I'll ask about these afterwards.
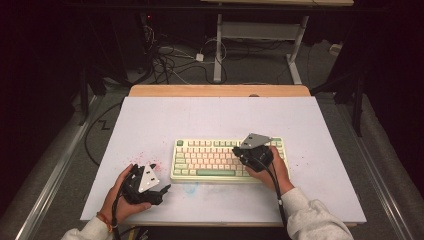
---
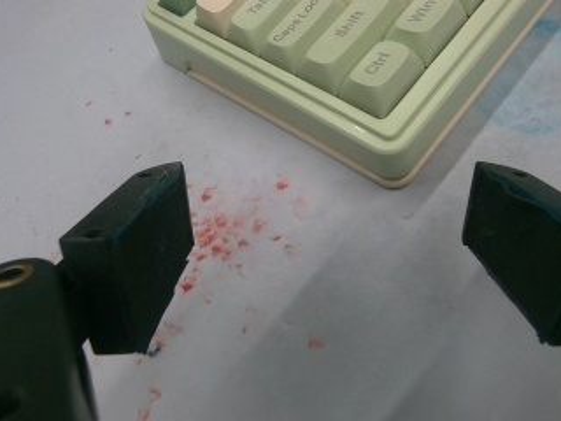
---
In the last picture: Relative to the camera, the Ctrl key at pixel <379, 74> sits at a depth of 4.4 inches.
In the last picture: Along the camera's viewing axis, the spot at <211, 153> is 6.5 inches out.
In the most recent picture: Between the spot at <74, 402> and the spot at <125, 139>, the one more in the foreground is the spot at <74, 402>.
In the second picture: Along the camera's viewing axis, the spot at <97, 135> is 7.8 inches out.
